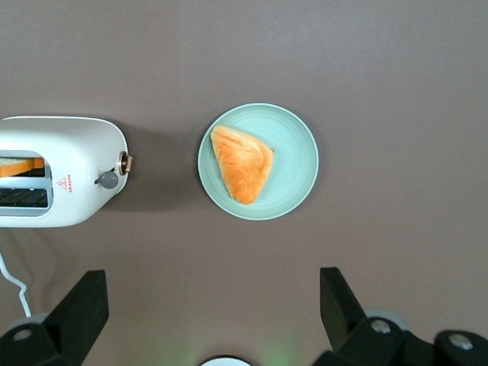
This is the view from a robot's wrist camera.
<question>What's the lateral misalignment of the cream-white toaster seen at 76,162 relative to the jaws? Use cm.</question>
<answer>left by 19.9 cm</answer>
<question>Robot, how far forward along the gripper's pointing direction is the cream-white toaster seen at 76,162 from your fingertips? Use cm.</question>
<answer>approximately 30.3 cm</answer>
